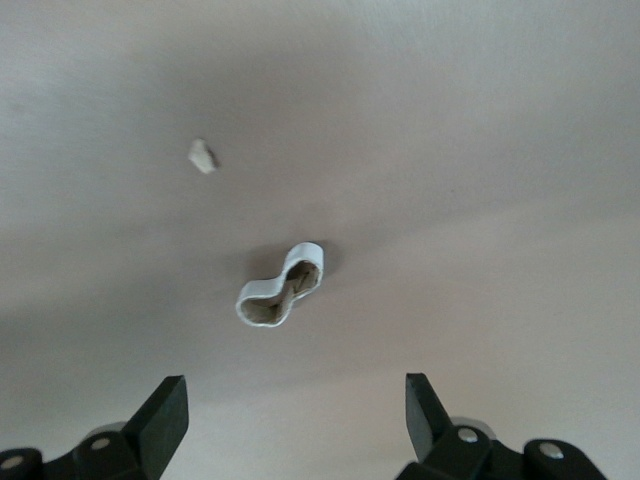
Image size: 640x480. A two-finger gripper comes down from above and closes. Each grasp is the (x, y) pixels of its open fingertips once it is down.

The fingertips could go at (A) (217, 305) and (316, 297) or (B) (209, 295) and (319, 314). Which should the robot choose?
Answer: B

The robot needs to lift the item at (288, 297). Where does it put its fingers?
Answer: [[237, 264], [292, 334]]

